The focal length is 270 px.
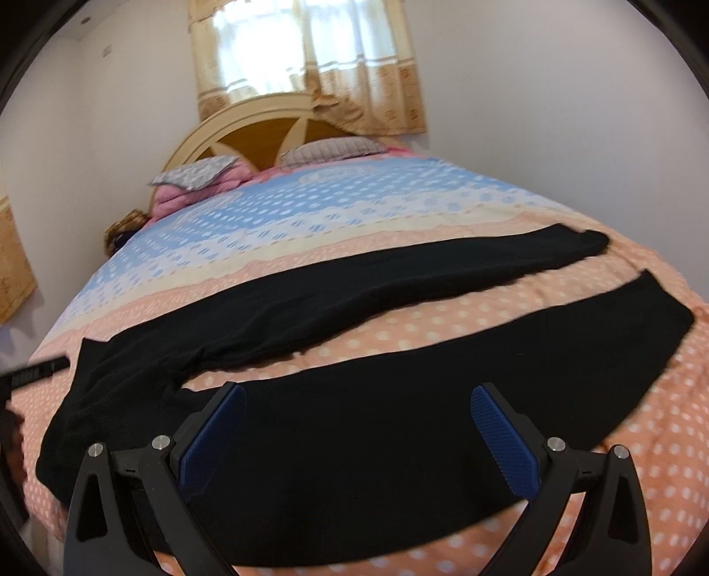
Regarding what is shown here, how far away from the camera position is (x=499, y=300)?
0.757ft

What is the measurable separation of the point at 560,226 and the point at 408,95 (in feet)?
5.530

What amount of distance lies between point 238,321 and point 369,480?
20.3cm

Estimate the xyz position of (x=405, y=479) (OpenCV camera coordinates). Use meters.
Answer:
(0.028, 0.100, 0.132)

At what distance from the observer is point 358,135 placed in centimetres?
152.6

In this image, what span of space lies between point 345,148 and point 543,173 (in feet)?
3.685

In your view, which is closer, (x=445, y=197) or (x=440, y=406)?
(x=440, y=406)

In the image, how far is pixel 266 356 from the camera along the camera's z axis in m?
0.216

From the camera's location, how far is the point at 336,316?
22.9 cm

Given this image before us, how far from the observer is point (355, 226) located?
47.8 cm

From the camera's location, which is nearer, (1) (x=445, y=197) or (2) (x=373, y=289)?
(2) (x=373, y=289)

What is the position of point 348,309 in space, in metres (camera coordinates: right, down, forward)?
(-0.007, 0.004, 0.231)

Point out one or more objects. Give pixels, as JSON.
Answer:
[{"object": "black bar", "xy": [40, 372]}]

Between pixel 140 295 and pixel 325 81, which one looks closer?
pixel 140 295

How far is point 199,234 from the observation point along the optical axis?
63.7 cm

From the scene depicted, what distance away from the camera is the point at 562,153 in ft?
2.945

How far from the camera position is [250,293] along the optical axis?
1.036 ft

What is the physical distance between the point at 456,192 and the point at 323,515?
666 mm
